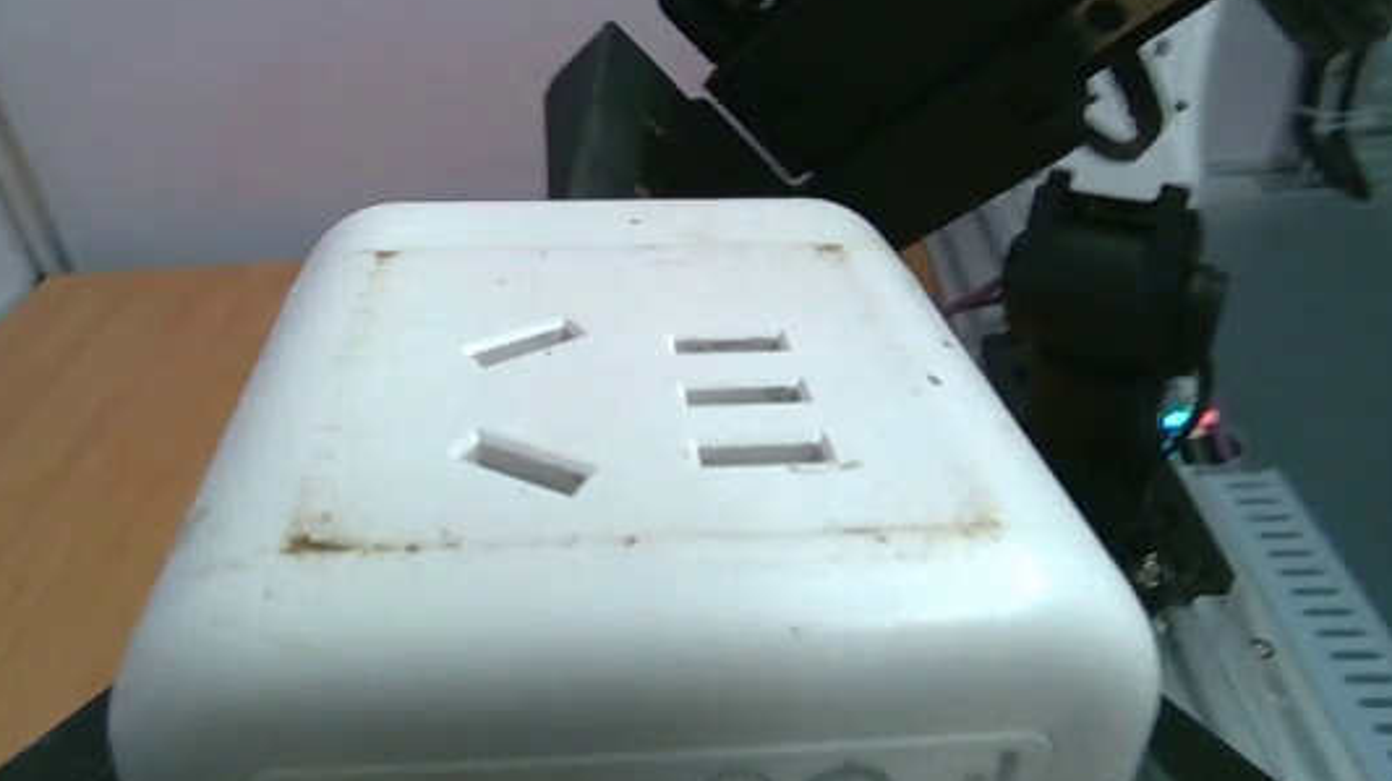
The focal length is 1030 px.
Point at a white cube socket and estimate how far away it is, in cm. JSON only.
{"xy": [625, 568], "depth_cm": 5.2}
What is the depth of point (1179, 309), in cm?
42.6
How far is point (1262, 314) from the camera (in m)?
0.609
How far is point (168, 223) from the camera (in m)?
0.846
